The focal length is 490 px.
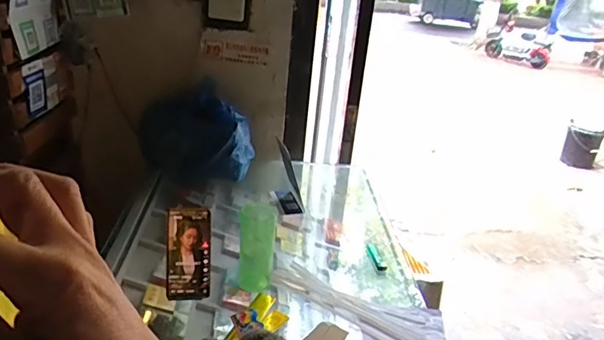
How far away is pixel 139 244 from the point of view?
101.4 centimetres

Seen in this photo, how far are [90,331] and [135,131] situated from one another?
1.08 meters

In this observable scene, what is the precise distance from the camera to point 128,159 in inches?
48.91

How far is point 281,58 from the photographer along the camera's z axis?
1.29 metres

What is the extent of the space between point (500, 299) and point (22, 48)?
2.34 meters

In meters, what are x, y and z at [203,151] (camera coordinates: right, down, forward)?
(-0.253, -0.048, 1.266)

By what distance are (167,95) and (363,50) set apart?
1.803 feet

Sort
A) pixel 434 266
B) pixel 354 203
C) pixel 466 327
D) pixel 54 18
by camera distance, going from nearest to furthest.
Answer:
1. pixel 54 18
2. pixel 354 203
3. pixel 466 327
4. pixel 434 266

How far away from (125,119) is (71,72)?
0.543 feet

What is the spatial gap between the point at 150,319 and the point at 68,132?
634mm

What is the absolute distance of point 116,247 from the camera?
94.8cm

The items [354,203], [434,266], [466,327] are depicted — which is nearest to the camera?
[354,203]

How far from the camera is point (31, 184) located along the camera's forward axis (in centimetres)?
21.9

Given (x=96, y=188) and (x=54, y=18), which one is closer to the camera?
(x=54, y=18)

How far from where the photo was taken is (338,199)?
60.93 inches

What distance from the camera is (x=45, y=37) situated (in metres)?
1.04

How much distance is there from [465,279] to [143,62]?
2054mm

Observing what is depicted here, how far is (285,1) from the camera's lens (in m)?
1.23

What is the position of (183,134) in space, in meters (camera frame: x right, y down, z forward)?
(-0.302, -0.091, 1.258)

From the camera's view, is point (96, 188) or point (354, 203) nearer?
point (96, 188)

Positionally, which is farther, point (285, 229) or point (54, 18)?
point (285, 229)

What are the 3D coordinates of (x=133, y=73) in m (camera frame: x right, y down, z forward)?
(-0.407, -0.233, 1.194)

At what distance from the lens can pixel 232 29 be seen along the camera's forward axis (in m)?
1.22
